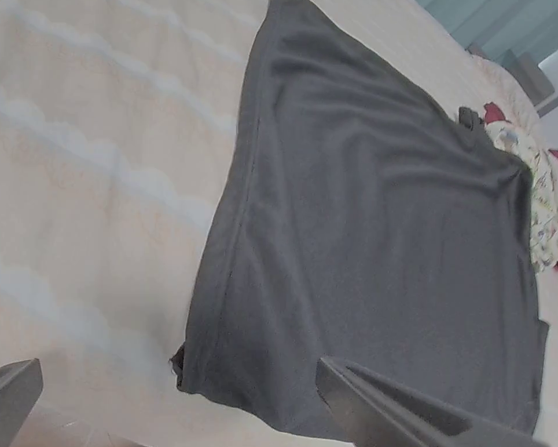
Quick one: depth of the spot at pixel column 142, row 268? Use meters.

0.129

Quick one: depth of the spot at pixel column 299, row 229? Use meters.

0.187

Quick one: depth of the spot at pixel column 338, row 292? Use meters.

0.189

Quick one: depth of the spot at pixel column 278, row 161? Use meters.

0.200

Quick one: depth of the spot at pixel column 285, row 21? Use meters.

0.283

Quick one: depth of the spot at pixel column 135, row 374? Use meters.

0.116

